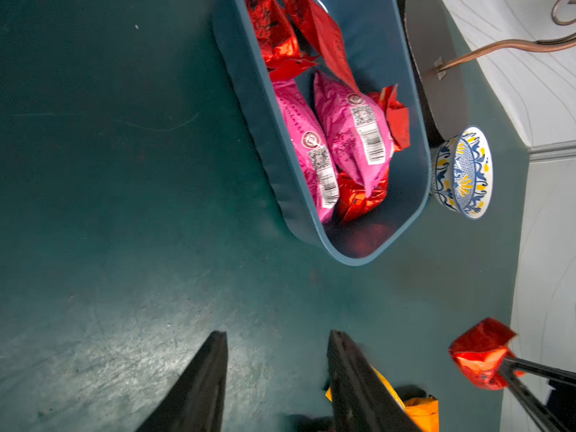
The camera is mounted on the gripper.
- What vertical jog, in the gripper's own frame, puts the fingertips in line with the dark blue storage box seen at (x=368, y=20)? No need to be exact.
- Go 14 cm up.
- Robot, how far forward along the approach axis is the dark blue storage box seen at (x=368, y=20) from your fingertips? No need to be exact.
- 22 cm more.
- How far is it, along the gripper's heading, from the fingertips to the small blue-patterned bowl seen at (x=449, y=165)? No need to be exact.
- I'd say 23 cm.
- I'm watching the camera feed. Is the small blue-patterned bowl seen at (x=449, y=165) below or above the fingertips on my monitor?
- In the photo, the small blue-patterned bowl seen at (x=449, y=165) is above the fingertips.
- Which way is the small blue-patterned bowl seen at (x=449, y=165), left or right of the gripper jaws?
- Right, judging by the image.
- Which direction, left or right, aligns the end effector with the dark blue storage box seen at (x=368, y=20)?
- Right, I think.
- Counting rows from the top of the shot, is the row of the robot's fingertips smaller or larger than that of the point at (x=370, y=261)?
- The row number is larger for the robot's fingertips.
